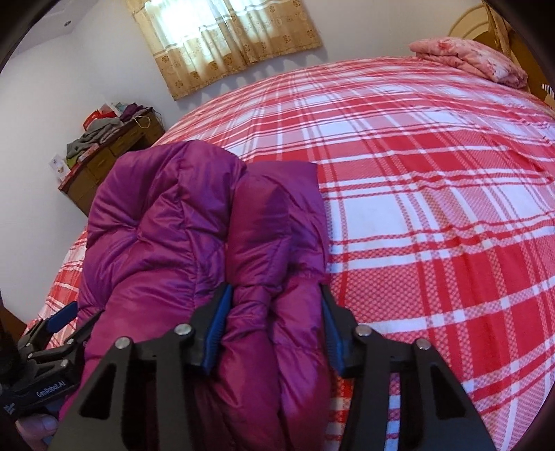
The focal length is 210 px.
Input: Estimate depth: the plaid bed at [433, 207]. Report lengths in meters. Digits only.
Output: 0.125
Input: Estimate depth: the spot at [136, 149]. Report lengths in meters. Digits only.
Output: 1.767
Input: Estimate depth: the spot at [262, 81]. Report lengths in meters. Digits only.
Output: 0.893
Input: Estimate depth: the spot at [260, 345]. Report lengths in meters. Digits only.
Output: 0.086
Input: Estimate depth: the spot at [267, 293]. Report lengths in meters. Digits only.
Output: 0.105
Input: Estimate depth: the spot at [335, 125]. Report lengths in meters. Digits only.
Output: 0.259
